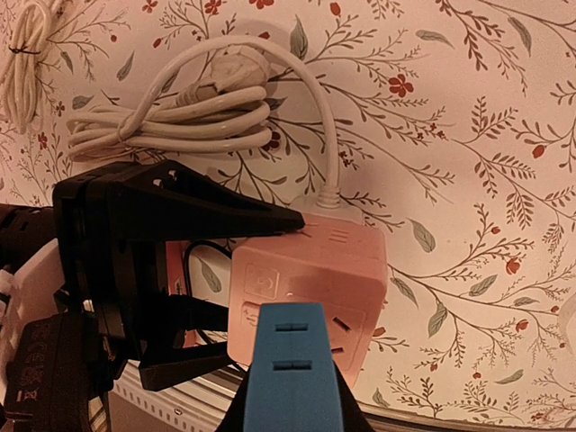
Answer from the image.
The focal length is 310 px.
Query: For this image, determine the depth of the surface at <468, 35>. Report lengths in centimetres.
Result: roughly 14.4 centimetres
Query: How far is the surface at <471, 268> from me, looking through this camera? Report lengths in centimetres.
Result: roughly 18.1 centimetres
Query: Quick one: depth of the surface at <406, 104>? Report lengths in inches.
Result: roughly 6.5 inches
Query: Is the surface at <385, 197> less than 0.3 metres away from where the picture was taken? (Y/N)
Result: Y
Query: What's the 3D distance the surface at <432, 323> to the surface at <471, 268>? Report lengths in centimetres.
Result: roughly 4.9 centimetres
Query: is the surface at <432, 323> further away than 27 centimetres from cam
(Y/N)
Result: N
